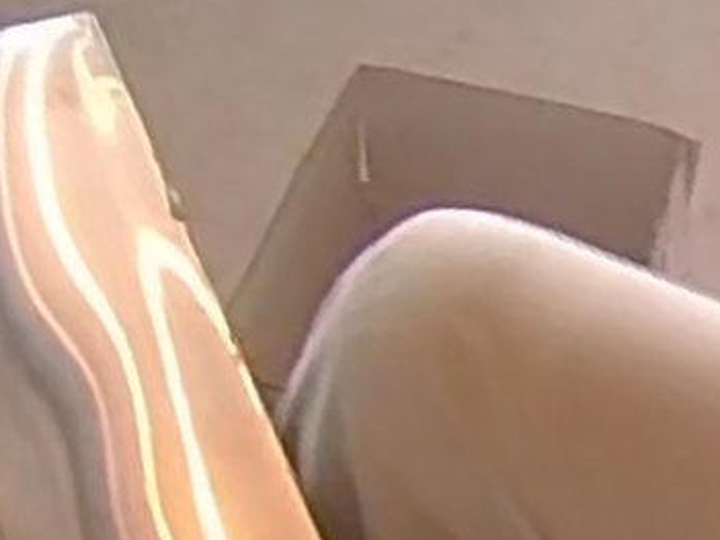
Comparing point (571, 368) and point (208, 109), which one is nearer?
point (571, 368)

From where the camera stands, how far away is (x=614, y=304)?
0.558 m

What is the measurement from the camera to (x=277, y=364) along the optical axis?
103.5cm

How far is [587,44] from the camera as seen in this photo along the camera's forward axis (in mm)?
1373

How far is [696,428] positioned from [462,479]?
87 mm

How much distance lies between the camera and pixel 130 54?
1340 millimetres

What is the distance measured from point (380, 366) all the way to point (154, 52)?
80.6 centimetres

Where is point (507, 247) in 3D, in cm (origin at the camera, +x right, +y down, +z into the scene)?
(5.3, -0.8, 58.0)

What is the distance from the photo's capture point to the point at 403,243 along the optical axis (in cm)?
59.2

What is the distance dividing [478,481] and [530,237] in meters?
0.090

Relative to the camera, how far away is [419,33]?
1.402 m

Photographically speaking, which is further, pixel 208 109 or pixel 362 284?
pixel 208 109

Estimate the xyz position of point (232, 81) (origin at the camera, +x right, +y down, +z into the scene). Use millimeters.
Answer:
(-102, -153, 1329)

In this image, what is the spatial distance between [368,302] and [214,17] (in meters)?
0.840

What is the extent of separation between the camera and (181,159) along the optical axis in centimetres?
124.3

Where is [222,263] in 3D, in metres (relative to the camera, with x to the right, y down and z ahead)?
(-0.100, -0.004, 1.195)

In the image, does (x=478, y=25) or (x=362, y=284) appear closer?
(x=362, y=284)

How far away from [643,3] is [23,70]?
803 millimetres

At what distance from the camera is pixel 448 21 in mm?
1413

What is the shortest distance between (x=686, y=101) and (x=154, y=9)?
452 mm

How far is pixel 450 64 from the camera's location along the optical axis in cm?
141.0
